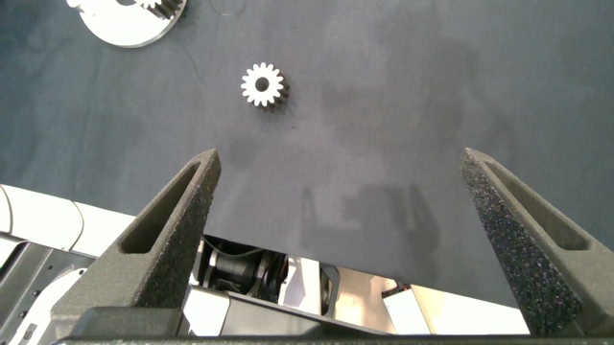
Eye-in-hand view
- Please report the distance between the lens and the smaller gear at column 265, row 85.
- roughly 0.309 meters
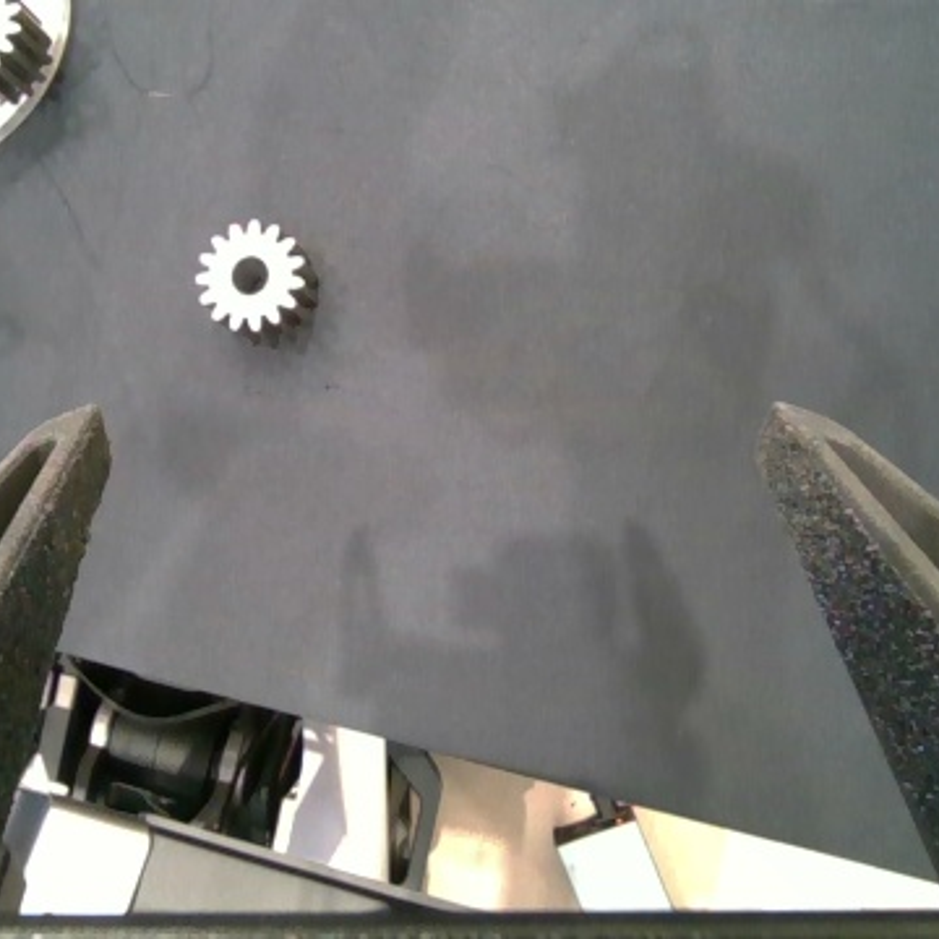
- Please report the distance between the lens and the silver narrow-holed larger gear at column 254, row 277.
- roughly 0.327 meters
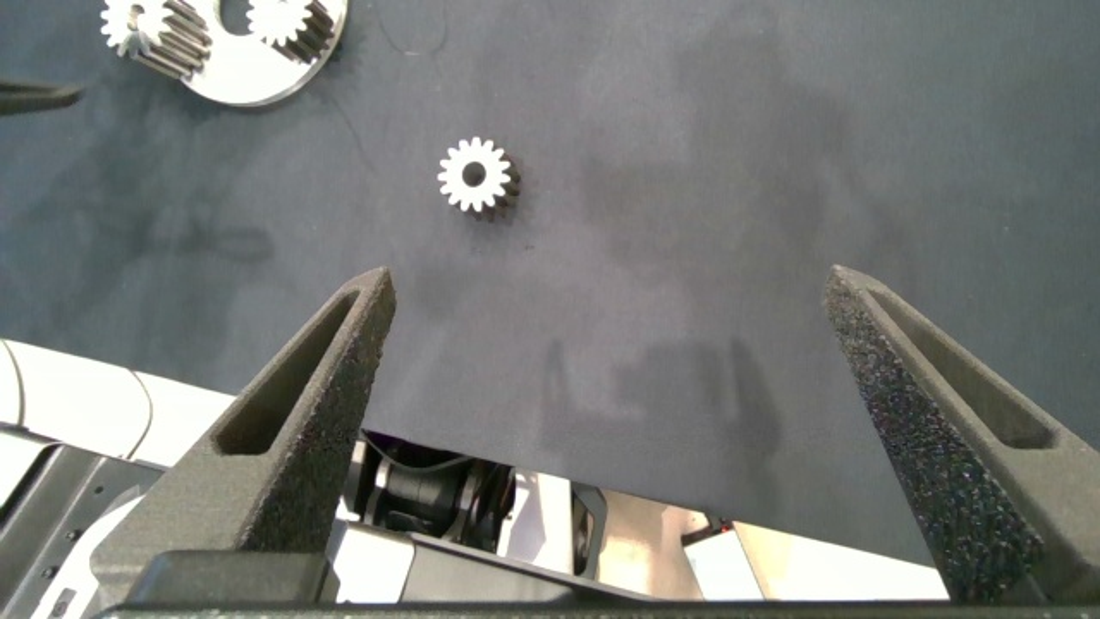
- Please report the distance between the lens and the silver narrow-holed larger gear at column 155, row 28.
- roughly 0.330 meters
